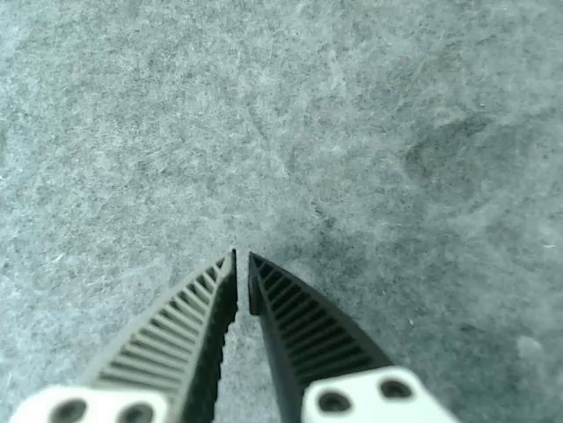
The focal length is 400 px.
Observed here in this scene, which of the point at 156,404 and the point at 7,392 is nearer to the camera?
the point at 156,404

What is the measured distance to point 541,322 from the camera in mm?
131

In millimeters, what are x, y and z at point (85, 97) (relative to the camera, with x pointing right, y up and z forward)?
(-80, 49, 164)

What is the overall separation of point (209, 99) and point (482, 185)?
10.7cm

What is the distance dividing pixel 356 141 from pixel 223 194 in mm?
54

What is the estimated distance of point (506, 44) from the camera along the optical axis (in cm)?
15.1

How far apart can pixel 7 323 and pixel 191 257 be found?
0.074m

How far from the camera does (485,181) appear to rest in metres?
0.142

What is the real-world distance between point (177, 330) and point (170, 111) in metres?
0.095

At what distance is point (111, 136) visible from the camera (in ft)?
0.522

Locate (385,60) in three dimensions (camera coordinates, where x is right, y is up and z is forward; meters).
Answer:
(0.041, 0.060, 0.154)

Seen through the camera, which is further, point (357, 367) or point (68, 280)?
point (68, 280)

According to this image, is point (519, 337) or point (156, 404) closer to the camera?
point (156, 404)

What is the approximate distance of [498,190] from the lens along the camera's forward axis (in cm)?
14.1

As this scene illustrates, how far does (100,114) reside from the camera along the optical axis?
162 mm

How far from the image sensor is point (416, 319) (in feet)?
0.442

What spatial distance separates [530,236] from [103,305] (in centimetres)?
15.3

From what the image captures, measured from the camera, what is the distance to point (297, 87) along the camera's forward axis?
15.5cm

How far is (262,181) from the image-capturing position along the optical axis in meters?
0.149

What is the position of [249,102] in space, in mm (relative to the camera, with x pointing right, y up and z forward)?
(-12, 44, 156)

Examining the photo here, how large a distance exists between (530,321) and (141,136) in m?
0.155
